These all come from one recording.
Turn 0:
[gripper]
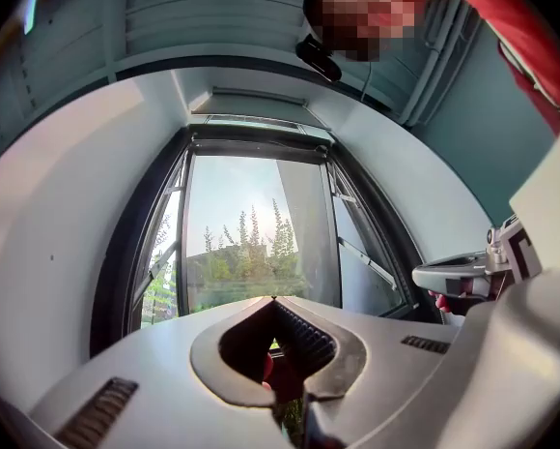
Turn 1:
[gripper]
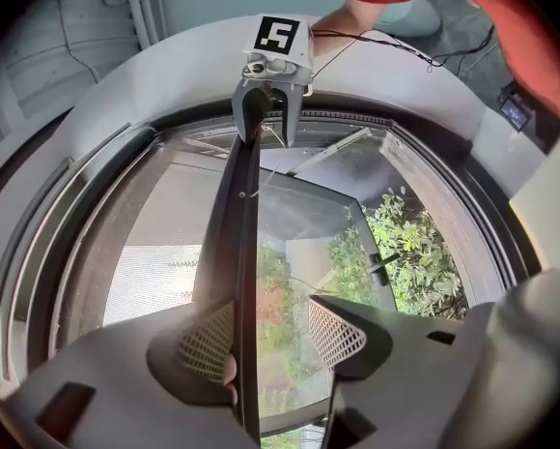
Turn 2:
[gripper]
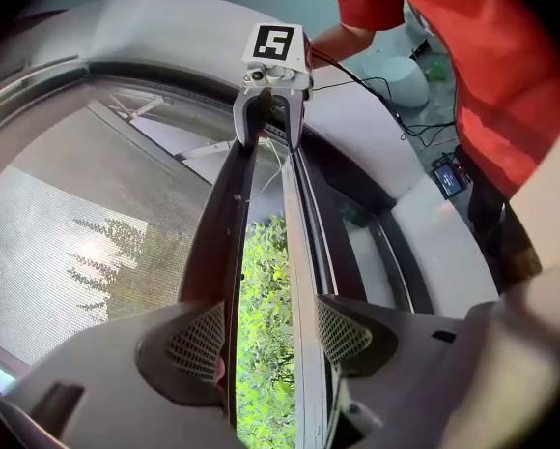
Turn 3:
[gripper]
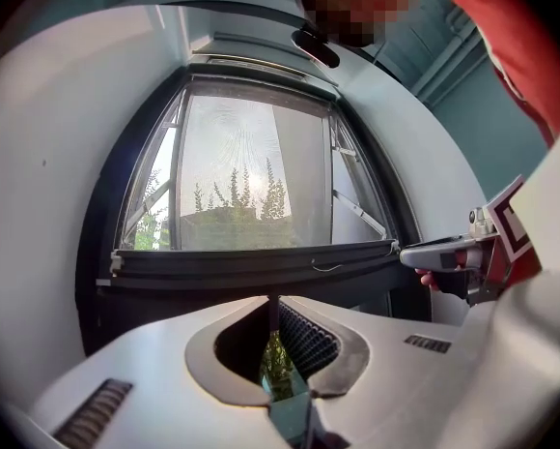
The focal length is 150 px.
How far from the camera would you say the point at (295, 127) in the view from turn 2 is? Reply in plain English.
Looks like 0.192 meters.
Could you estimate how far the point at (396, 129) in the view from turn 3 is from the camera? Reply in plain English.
That's 0.393 meters.
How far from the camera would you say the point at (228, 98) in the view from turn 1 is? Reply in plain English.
It's about 0.329 meters away.
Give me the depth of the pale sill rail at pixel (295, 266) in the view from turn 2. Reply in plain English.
Approximately 0.280 meters.
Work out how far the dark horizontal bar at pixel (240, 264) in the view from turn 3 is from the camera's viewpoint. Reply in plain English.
About 0.217 meters.
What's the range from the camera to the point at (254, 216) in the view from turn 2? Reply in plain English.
It's 0.763 meters away.
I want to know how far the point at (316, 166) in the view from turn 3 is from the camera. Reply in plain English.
Somewhere near 0.676 meters.
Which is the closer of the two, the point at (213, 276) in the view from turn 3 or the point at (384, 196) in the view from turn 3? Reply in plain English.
The point at (213, 276) in the view from turn 3 is closest.
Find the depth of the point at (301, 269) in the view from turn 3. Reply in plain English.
0.244 meters.
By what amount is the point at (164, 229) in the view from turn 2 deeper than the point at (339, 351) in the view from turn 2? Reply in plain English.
0.287 meters more distance.
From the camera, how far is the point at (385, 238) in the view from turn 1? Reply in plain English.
0.593 meters, roughly.
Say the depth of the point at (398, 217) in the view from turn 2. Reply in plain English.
The camera is 0.666 meters from the point at (398, 217) in the view from turn 2.
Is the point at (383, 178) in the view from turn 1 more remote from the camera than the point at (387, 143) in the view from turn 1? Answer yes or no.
Yes.
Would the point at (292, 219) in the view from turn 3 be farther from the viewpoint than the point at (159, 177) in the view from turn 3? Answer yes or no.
Yes.
